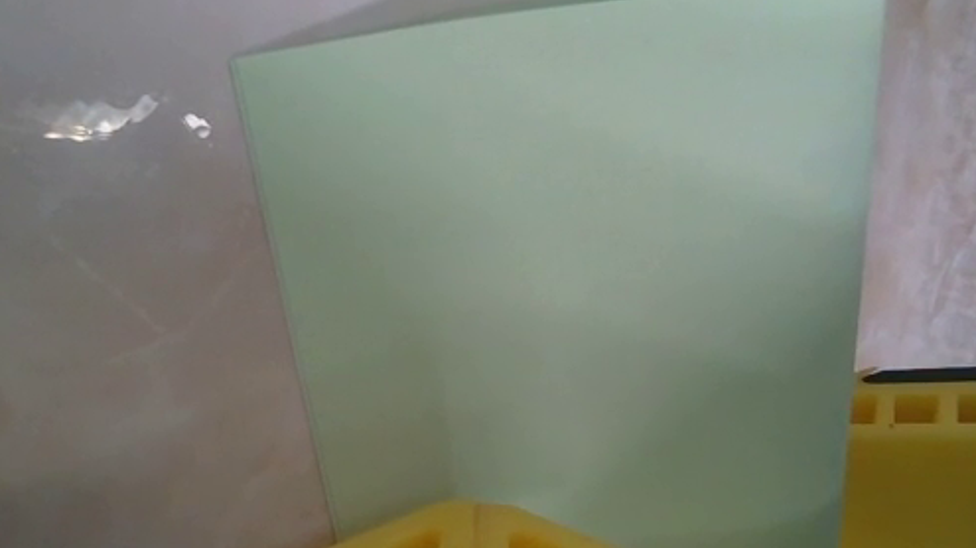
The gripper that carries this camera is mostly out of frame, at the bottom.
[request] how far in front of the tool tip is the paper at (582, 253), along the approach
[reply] 0.006 meters.
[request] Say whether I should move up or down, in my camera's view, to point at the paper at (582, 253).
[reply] Up.
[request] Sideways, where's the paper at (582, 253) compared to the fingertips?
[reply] 0.011 meters to the right.
